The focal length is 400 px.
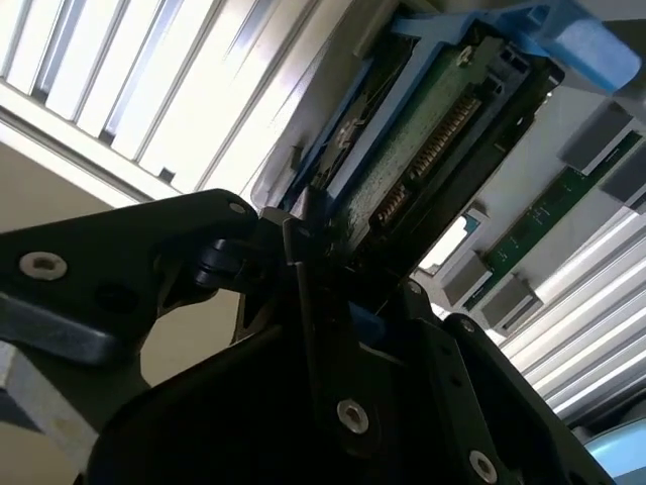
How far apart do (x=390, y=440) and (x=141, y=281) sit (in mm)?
55

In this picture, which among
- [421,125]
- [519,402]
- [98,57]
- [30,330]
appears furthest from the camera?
[98,57]

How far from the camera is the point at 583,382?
0.335 meters

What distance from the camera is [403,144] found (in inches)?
4.68

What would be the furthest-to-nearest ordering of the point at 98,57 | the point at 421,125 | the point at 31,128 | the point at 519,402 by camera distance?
the point at 31,128 → the point at 98,57 → the point at 421,125 → the point at 519,402

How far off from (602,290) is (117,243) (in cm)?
32.2

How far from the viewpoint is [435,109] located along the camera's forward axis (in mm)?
110

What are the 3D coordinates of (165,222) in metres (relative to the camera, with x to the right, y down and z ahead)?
(-0.036, -0.004, 0.092)

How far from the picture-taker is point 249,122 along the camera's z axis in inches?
9.29

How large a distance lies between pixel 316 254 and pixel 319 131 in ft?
0.362

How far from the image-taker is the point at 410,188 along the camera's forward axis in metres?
0.110

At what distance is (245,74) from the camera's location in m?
0.223

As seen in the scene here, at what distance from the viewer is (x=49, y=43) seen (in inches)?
8.60

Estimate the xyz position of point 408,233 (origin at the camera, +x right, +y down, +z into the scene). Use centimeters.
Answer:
(2.5, -0.2, 11.3)

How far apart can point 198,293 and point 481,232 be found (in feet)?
0.672

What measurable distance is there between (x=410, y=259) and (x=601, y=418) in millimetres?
361

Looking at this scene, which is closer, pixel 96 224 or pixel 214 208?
pixel 96 224

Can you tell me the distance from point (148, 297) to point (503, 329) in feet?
0.854

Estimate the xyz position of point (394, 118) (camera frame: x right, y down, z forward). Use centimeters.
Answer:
(2.4, -3.9, 12.9)

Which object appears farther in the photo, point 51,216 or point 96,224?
point 51,216

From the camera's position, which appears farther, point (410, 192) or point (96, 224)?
point (410, 192)

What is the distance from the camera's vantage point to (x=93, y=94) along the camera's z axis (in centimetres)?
23.1

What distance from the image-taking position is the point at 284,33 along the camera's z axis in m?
0.212
